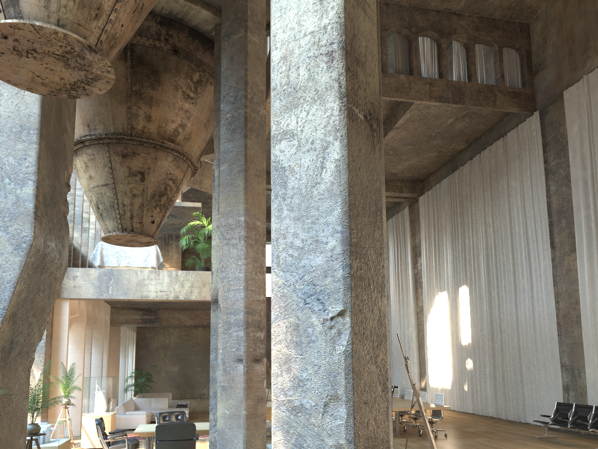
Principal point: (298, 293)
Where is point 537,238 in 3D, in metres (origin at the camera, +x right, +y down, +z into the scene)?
(6.60, -1.54, 14.21)

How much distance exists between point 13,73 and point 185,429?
19.4ft

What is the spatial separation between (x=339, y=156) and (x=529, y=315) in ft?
46.5

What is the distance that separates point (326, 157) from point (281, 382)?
800 millimetres

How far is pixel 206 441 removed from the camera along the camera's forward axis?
12.0m

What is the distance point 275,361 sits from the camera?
5.95 feet

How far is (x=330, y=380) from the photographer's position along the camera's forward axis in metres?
1.68

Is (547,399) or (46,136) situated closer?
(46,136)

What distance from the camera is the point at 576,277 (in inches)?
509

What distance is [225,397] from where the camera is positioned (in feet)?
14.7

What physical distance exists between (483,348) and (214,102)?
12883 millimetres

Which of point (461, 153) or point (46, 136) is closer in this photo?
point (46, 136)

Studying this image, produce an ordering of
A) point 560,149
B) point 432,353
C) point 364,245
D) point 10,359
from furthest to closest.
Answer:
point 432,353 → point 560,149 → point 10,359 → point 364,245

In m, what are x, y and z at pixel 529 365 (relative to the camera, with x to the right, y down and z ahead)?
(6.48, 2.01, 14.39)

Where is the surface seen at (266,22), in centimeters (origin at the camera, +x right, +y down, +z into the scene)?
(-45, -374, 708)

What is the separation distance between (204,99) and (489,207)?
38.3ft

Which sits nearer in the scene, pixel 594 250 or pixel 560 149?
pixel 594 250

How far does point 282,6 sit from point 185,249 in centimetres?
2694

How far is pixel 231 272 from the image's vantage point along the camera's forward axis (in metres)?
4.59

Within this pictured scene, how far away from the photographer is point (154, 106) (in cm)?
708

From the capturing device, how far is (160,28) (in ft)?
22.3

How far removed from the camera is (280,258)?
185 centimetres

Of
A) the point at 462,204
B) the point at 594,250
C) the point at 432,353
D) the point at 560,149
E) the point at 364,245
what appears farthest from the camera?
the point at 432,353
